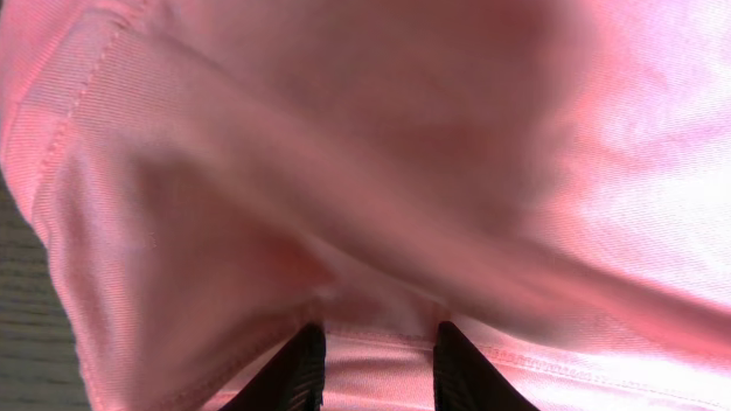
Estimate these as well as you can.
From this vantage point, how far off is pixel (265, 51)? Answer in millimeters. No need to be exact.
79 millimeters.
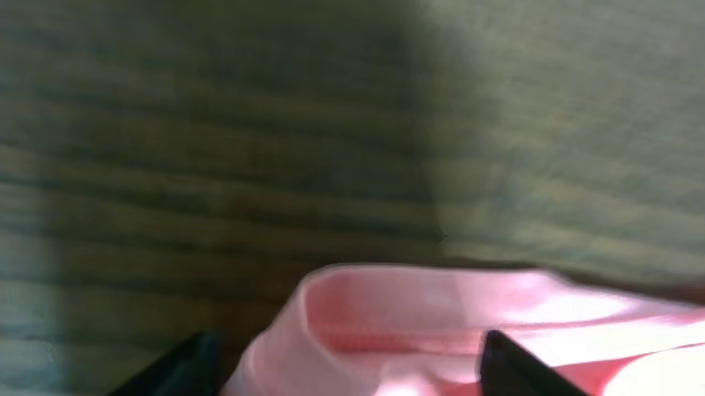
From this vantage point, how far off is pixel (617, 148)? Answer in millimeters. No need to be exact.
129 millimeters.
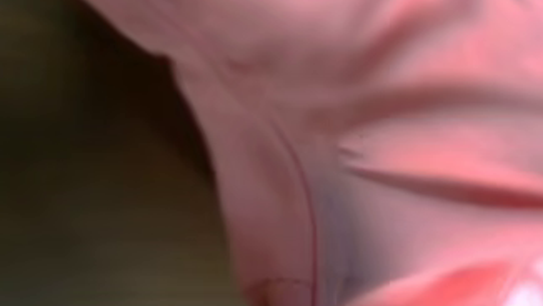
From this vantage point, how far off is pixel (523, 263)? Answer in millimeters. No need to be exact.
269 millimeters.
